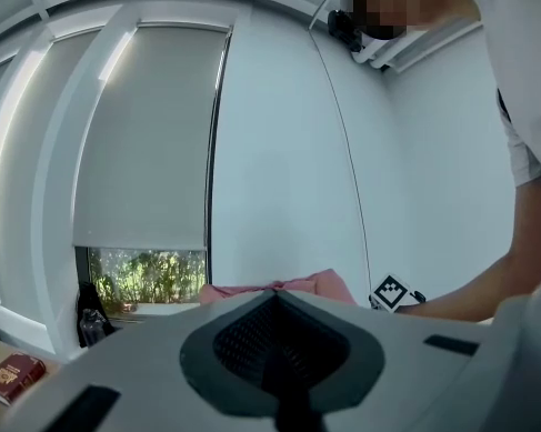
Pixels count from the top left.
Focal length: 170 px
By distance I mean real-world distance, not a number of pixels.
the spot at column 388, row 163 distance from the spot at column 161, row 248 = 61.5 inches
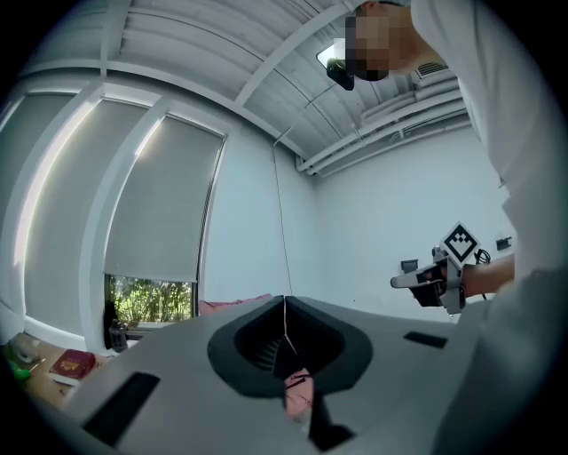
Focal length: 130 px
the spot at column 223, row 179 distance from the spot at column 272, row 175 = 25.0 inches
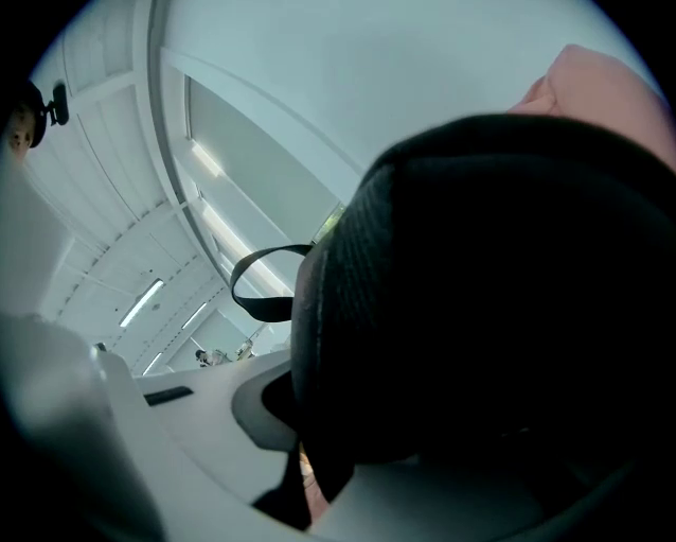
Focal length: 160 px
the spot at column 194, row 311 distance from the spot at column 279, row 142 = 263.8 inches
